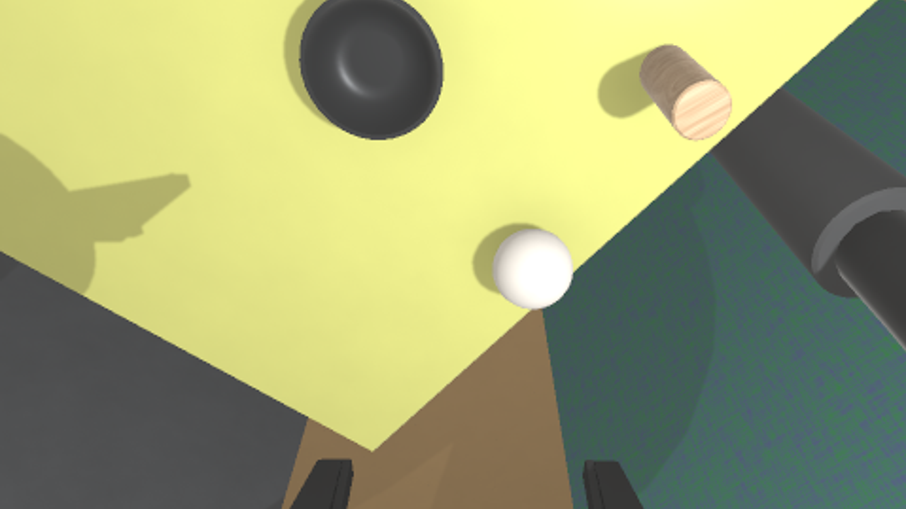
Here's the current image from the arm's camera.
gap between jaw tips and the ball at <532, 269>? -> Approx. 30 cm
Relative distance to fingertips: is the cylinder at <685, 93> or the bowl at <371, 63> closer? -> The cylinder
How far are you from the spot at <307, 99>? Measure from the fingertips. -> Approx. 34 cm
Could you work out how far sideways the hand needs to shift to line up with the spot at <710, 87>? -> 12 cm to the right
In order to align with the spot at <377, 292>, should the arm translate left or right? -> Left
